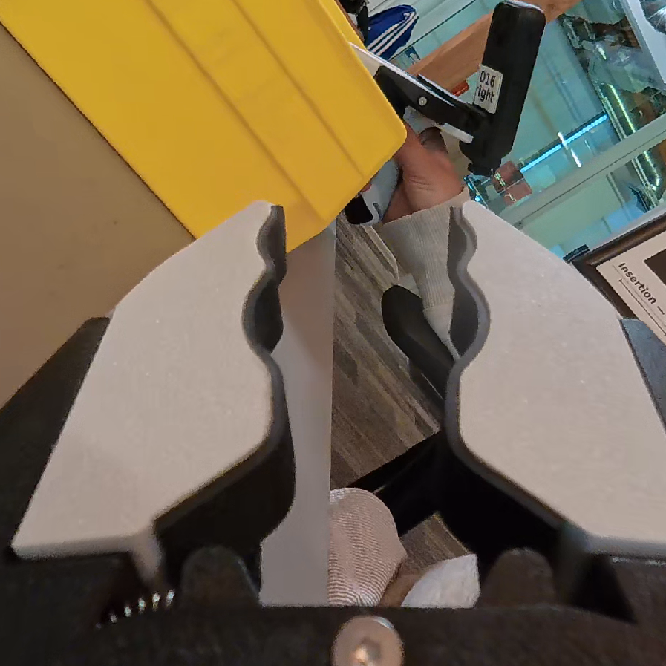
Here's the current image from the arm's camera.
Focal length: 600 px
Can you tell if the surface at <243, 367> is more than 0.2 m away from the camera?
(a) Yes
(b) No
b
